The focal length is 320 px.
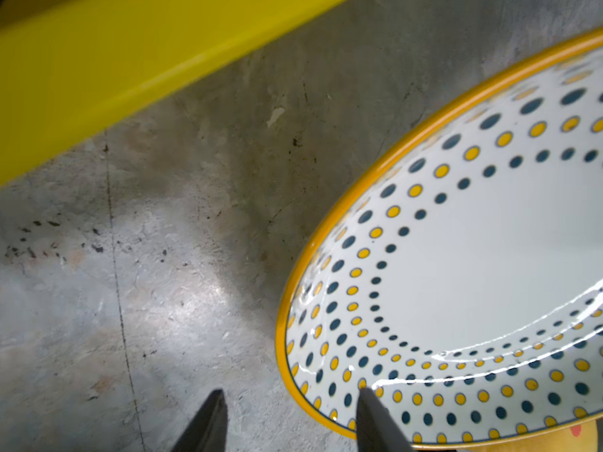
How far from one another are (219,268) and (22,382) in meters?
0.089

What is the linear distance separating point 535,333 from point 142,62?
221mm

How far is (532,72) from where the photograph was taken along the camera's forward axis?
0.249ft

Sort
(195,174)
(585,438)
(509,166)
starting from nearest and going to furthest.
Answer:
(509,166), (195,174), (585,438)

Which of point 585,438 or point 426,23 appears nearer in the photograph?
point 426,23

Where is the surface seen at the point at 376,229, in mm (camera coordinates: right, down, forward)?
(28, 1, 125)

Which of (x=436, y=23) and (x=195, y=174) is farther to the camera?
(x=436, y=23)

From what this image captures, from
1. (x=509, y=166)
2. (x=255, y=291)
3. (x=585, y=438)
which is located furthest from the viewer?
(x=585, y=438)

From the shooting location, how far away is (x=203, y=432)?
7.4 centimetres

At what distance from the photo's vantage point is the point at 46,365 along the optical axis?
13.3 cm

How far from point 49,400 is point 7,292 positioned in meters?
0.050

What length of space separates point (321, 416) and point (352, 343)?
34 millimetres

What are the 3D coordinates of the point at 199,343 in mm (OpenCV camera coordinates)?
(-52, 56, 165)

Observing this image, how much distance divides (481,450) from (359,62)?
27.7 centimetres

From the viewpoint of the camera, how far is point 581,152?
0.116m

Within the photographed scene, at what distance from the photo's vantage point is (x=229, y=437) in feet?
0.625

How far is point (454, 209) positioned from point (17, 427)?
0.198m

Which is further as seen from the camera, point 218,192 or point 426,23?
point 426,23

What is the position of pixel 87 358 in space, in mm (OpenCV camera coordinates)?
(-94, 55, 141)

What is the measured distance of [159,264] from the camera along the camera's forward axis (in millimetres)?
145

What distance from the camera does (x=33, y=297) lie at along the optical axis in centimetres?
12.5

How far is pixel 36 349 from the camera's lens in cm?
13.0

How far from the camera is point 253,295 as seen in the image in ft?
0.568
